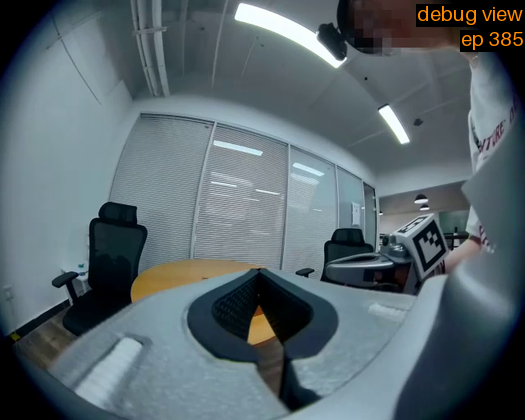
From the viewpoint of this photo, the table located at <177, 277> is 0.65 meters away.
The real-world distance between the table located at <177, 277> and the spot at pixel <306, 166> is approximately 2.13 meters.
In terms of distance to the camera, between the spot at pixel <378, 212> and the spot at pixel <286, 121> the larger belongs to the spot at pixel <378, 212>.
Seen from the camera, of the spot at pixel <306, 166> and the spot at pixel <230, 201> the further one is the spot at pixel <306, 166>.
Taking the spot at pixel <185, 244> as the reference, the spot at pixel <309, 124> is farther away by 0.91 meters.
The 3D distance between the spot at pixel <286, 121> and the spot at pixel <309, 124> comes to 0.59 meters.
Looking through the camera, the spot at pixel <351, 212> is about 2.24 meters away.
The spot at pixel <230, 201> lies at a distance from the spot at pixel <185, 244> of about 0.70 meters.
